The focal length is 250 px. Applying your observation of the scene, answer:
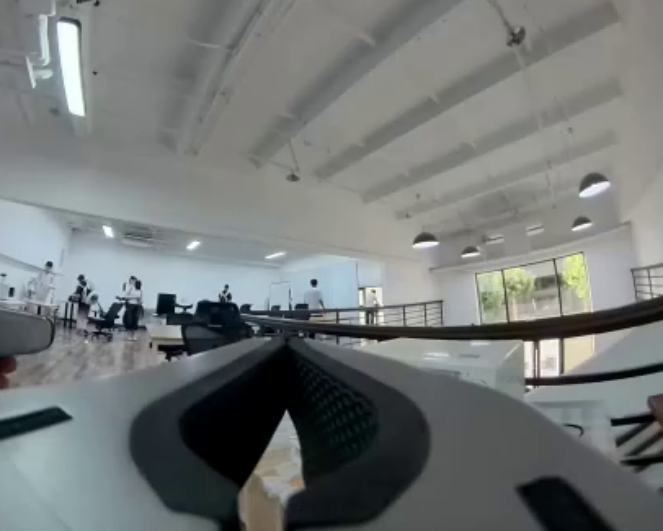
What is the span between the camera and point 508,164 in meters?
4.256

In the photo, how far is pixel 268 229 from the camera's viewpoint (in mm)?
4410

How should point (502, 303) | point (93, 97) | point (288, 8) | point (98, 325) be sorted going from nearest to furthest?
point (288, 8), point (93, 97), point (98, 325), point (502, 303)

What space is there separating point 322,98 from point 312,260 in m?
3.934

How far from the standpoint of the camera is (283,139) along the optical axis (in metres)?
3.364

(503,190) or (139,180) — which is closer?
(139,180)

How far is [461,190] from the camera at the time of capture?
5.225 metres

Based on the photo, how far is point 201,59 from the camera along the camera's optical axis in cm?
180.2

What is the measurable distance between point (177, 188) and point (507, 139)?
5.670 metres

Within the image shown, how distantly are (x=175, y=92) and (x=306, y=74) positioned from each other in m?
1.651

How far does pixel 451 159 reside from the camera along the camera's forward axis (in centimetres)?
426.6

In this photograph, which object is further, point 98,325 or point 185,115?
point 98,325

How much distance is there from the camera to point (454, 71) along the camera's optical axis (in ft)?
7.959

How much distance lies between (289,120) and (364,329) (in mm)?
3046

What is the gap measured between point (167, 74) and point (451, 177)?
5.248m

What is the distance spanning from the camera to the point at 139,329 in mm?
4959

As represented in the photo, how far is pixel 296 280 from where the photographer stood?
620.6 cm

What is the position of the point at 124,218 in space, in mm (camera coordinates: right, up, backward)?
(-3135, 622, -2919)

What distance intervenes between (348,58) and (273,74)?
893 millimetres

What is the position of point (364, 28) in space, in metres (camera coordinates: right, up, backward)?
(0.435, 2.324, -1.798)

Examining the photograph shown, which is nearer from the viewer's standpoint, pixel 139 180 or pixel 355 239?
pixel 139 180

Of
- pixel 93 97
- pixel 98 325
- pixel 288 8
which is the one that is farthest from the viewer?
pixel 98 325

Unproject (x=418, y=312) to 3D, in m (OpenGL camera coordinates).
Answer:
(2.244, -1.239, -6.361)
